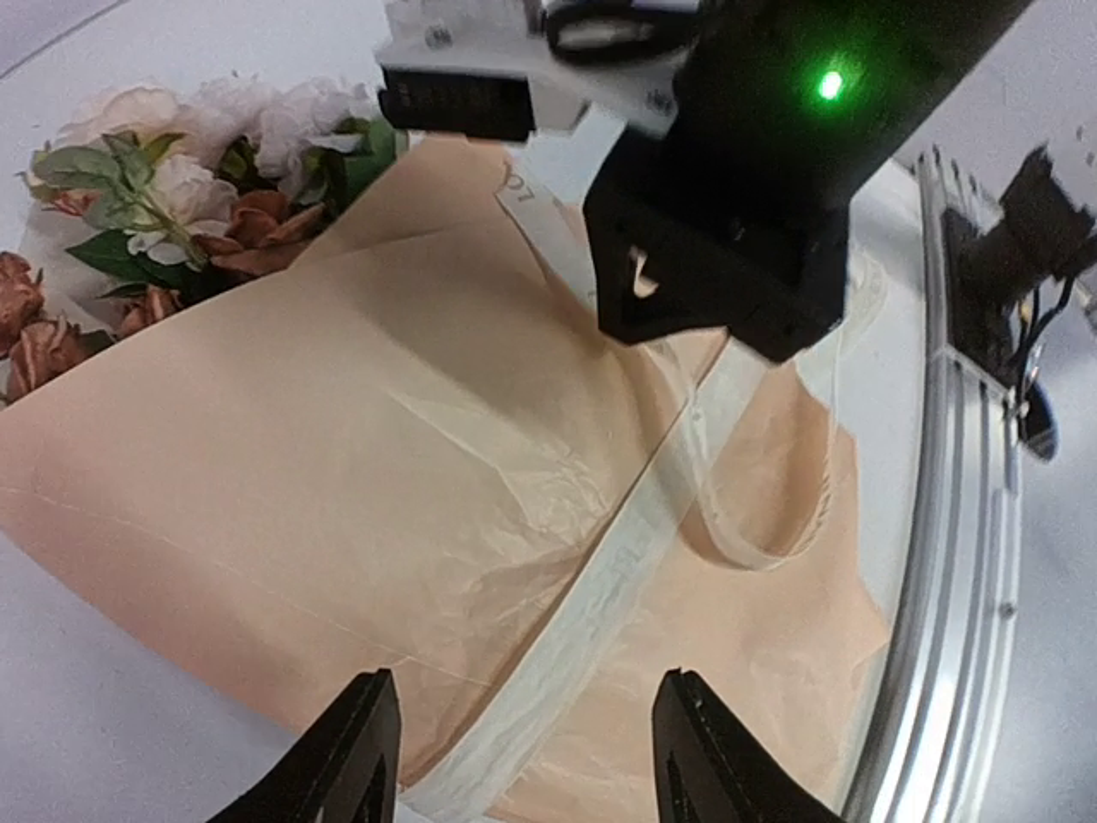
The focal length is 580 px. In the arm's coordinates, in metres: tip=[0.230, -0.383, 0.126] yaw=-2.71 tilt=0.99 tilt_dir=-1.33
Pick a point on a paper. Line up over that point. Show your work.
Paper: at (259, 498)
Where the gripper would land: (462, 698)
Gap right in the picture ≈ -0.071 m
Gap up in the picture ≈ 0.059 m
Picture right, in the arm's axes = (cos(yaw), sin(yaw)) = (cos(-2.71), sin(-2.71)) = (-0.908, -0.418)
Picture up, in the arm's axes = (-sin(yaw), cos(yaw)) = (0.418, -0.908)
Move = gap right * picture right + gap up * picture up = -0.071 * (-0.908, -0.418) + 0.059 * (0.418, -0.908) = (0.089, -0.024) m
Goal = tip + move = (0.230, -0.383) + (0.089, -0.024) = (0.319, -0.407) m
Distance to move = sqrt(0.089^2 + (-0.024)^2) = 0.092 m
Lined up to begin with (within 0.02 m)? 0.092 >= 0.02, so no
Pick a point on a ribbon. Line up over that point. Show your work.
Ribbon: at (600, 600)
Where the gripper would land: (462, 698)
Gap right in the picture ≈ 0.047 m
Gap up in the picture ≈ 0.035 m
Picture right, in the arm's axes = (cos(yaw), sin(yaw)) = (cos(-2.71), sin(-2.71)) = (-0.908, -0.418)
Picture up, in the arm's axes = (-sin(yaw), cos(yaw)) = (0.418, -0.908)
Move = gap right * picture right + gap up * picture up = 0.047 * (-0.908, -0.418) + 0.035 * (0.418, -0.908) = (-0.028, -0.051) m
Goal = tip + move = (0.230, -0.383) + (-0.028, -0.051) = (0.202, -0.434) m
Distance to move = sqrt((-0.028)^2 + (-0.051)^2) = 0.058 m
Lined up to begin with (within 0.02 m)? 0.058 >= 0.02, so no
